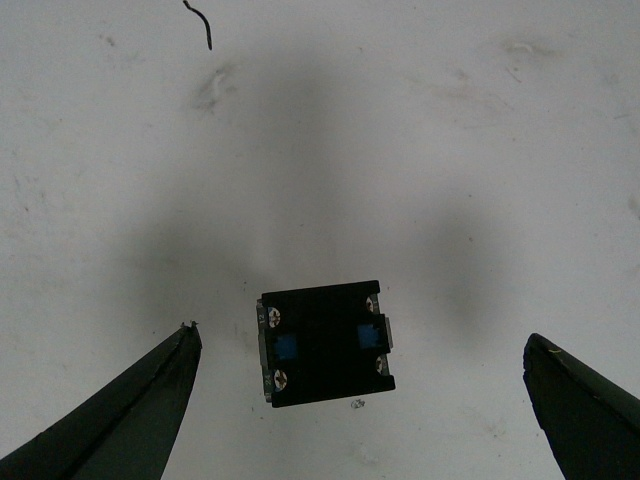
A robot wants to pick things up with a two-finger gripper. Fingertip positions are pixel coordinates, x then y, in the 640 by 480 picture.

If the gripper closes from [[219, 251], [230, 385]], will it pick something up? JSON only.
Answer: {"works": false, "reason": "slips"}

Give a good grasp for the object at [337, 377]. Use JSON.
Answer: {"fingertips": [[231, 351], [400, 330]]}

